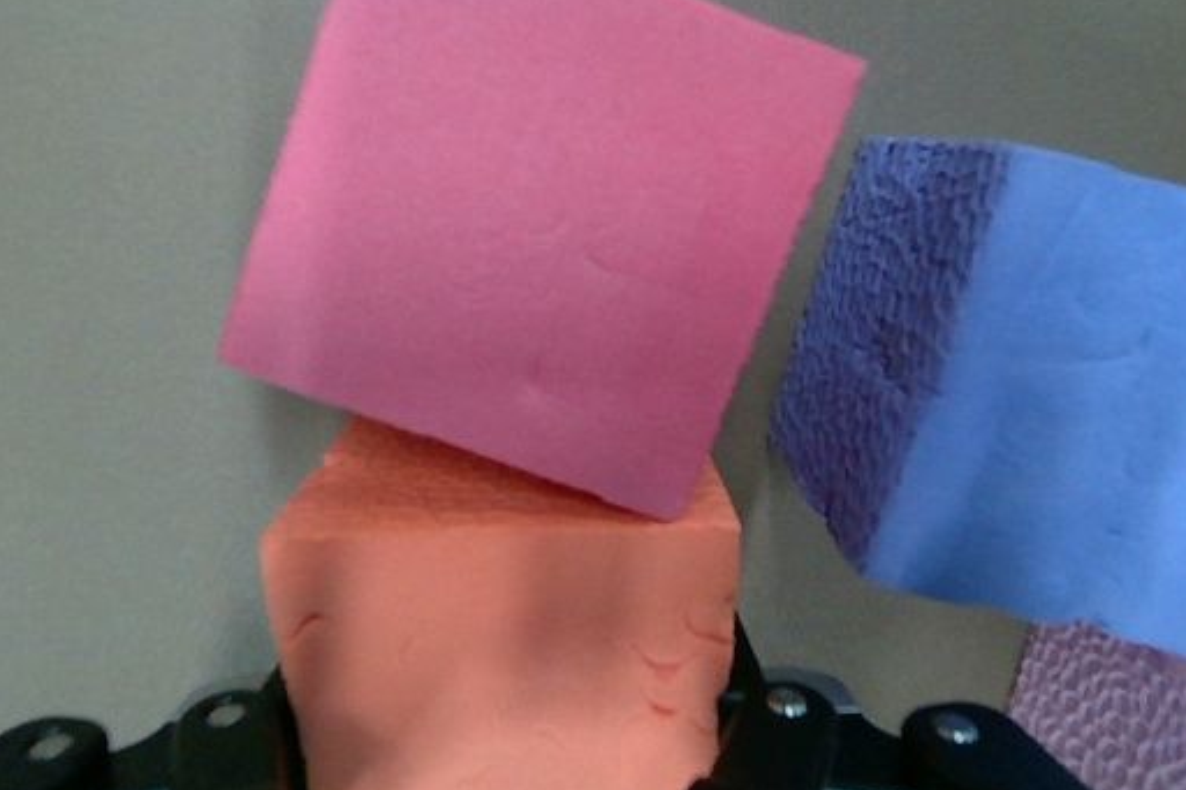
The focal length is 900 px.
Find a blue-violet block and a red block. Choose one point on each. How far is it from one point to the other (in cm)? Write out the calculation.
Blue-violet block: at (1071, 397), depth ≈ 11.1 cm
Red block: at (540, 269), depth ≈ 9.7 cm
Offset in the image plane ≈ 6.7 cm
Depth offset = 11.1 - 9.7 = 1.4 cm
Distance = √(offset in the image plane² + depth offset²) = √(6.7² + 1.4²) = 6.8 cm
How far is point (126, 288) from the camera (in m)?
0.160
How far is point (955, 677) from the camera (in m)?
0.182
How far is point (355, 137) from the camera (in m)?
0.094
